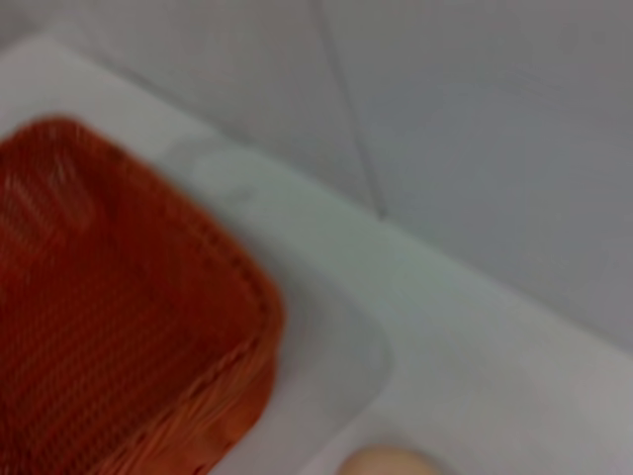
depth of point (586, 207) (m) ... 0.264
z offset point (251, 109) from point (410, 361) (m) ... 0.109
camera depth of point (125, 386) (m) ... 0.374
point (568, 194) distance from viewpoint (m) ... 0.267
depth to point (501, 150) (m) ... 0.278
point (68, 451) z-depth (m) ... 0.354
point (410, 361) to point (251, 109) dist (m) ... 0.227
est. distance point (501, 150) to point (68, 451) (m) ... 0.294
